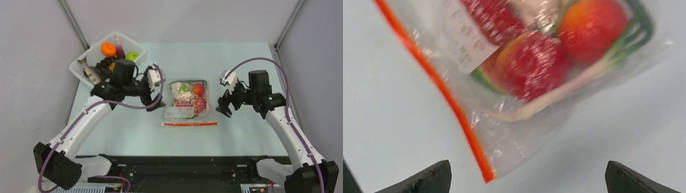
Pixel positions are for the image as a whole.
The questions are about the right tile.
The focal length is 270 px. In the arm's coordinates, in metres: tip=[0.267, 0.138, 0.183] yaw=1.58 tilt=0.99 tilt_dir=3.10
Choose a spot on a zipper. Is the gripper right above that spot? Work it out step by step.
Zipper: at (437, 80)
Going straight down, the gripper lands at: (520, 165)
Offset right in the image ≈ -0.102 m
Offset up in the image ≈ 0.105 m
Image right, in the arm's axes = (cos(yaw), sin(yaw)) = (cos(1.58), sin(1.58)) = (-0.009, 1.000)
Image up, in the arm's axes = (-sin(yaw), cos(yaw)) = (-1.000, -0.009)
Move = offset right × image right + offset up × image up = -0.102 × (-0.009, 1.000) + 0.105 × (-1.000, -0.009) = (-0.104, -0.103) m
Target = tip + move = (0.267, 0.138) + (-0.104, -0.103) = (0.163, 0.035) m
Length of the move = √((-0.104)² + (-0.103)²) = 0.146 m
Lined up (within 0.02 m)? 0.146 ≥ 0.02, so no
